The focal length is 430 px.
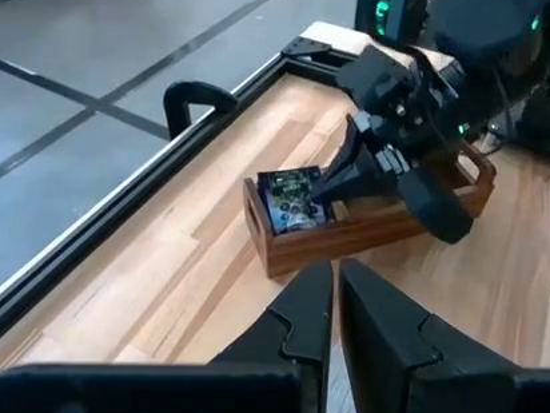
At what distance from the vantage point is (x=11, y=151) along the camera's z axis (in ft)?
6.438

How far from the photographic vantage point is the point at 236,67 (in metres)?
2.462

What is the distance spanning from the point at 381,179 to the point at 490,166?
142 mm

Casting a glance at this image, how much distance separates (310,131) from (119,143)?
1.620m

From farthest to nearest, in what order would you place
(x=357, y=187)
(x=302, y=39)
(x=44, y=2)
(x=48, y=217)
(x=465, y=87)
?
1. (x=44, y=2)
2. (x=48, y=217)
3. (x=302, y=39)
4. (x=357, y=187)
5. (x=465, y=87)

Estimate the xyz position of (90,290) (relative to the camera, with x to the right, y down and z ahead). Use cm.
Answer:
(-17.0, 7.8, 40.9)

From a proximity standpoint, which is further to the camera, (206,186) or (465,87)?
(206,186)

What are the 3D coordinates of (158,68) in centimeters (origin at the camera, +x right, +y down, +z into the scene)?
(-65.3, -77.4, 246.7)

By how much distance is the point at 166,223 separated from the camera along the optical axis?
1.524 ft

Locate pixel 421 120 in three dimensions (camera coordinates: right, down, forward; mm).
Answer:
(111, -65, 321)

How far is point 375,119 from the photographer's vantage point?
1.147 feet

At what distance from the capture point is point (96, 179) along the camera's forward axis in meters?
1.832

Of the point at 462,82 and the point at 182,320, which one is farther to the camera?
the point at 182,320

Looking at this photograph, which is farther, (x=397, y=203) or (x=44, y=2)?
(x=44, y=2)

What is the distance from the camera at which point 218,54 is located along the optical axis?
2.576 meters

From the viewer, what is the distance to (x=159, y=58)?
2552mm

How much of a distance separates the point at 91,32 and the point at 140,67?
1.915 ft

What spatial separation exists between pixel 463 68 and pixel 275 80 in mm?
389

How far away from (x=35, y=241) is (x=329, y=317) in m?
1.772

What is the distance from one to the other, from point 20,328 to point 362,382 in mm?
391

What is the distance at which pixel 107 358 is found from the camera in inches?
14.34

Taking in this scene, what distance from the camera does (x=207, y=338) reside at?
374 millimetres

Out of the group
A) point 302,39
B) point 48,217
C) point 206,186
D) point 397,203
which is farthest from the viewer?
point 48,217
